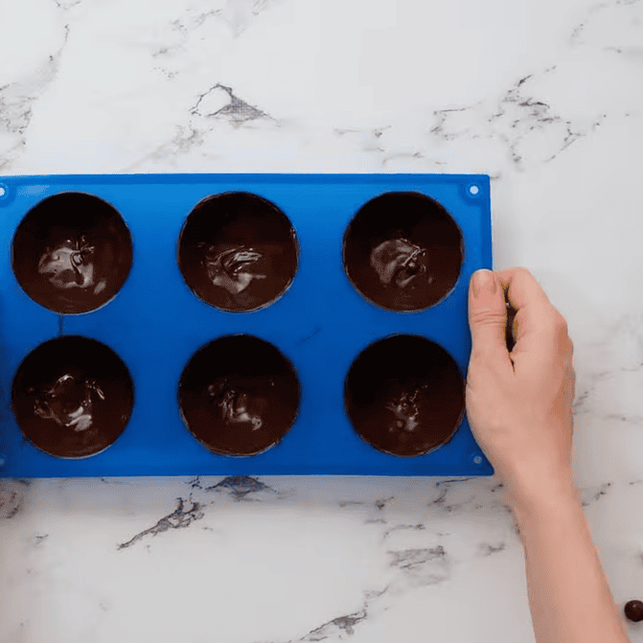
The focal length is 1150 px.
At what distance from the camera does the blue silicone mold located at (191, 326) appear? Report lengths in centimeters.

65.9 centimeters

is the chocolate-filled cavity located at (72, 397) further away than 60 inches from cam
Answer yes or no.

no

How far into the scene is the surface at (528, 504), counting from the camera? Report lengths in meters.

0.614 meters

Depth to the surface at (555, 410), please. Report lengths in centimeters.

62.7 centimeters

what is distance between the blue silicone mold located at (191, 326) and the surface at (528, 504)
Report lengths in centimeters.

21.1 centimeters

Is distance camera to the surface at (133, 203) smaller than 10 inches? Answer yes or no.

no

